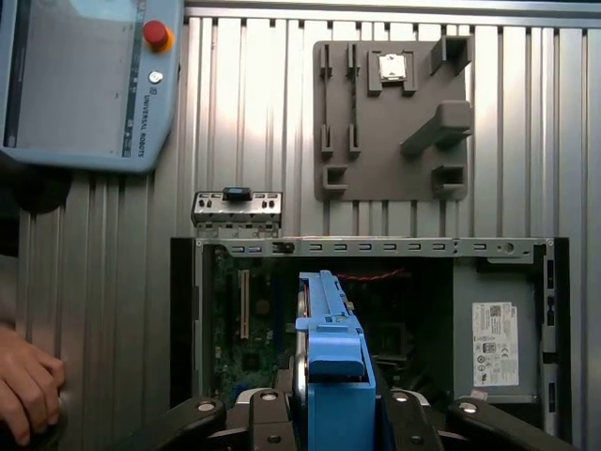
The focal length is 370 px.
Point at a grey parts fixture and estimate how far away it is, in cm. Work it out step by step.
Location: (394, 113)
Opposite edges: (393, 41), (393, 200)
Span in the image = 200 - 41 = 159 px
Real span ≈ 21.6 cm
Depth = focal length · real span / span in the image = 370 · 21.6 / 159 = 50.3 cm
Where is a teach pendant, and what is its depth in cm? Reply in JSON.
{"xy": [84, 84], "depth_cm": 47.5}
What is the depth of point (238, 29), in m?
0.509
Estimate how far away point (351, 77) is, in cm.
49.9
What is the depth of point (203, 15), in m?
0.509
